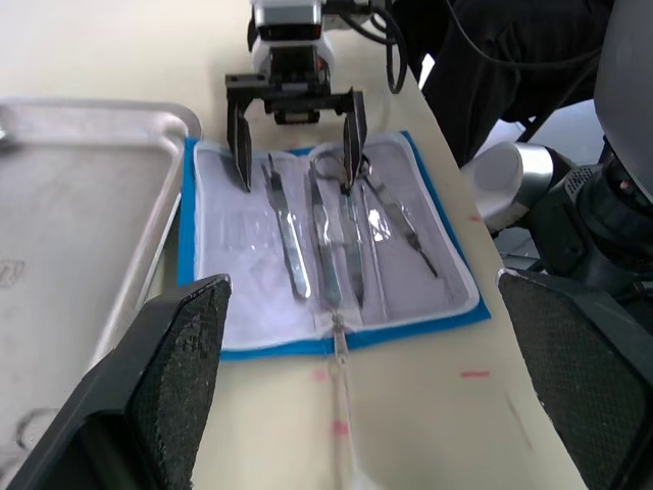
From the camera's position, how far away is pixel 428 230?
0.928 feet

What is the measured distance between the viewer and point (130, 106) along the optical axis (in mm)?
340

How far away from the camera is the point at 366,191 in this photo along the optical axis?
0.997 ft

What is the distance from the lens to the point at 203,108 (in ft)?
1.243

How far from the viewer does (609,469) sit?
65 millimetres

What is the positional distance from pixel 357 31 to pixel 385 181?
0.375 ft

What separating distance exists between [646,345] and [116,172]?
0.359m

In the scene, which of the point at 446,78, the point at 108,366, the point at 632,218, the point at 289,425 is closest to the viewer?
the point at 108,366

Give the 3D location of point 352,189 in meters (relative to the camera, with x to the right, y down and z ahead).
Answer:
(0.019, -0.042, 0.305)

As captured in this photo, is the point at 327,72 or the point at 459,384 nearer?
the point at 459,384

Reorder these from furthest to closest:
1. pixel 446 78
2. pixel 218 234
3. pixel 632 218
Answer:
pixel 446 78 > pixel 632 218 > pixel 218 234

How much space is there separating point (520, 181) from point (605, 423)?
425 millimetres

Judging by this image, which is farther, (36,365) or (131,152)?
(131,152)

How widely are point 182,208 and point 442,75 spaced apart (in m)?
0.680

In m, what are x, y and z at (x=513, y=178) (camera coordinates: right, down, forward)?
(0.211, -0.075, 0.451)

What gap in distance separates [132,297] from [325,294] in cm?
12.4

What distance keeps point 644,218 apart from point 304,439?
0.309 meters

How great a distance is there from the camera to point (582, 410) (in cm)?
7.1

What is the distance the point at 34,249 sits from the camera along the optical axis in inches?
11.57

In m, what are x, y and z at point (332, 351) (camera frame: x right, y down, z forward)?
(0.003, 0.062, 0.233)

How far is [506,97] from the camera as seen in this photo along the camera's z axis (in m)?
0.780

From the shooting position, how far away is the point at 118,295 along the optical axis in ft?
0.855
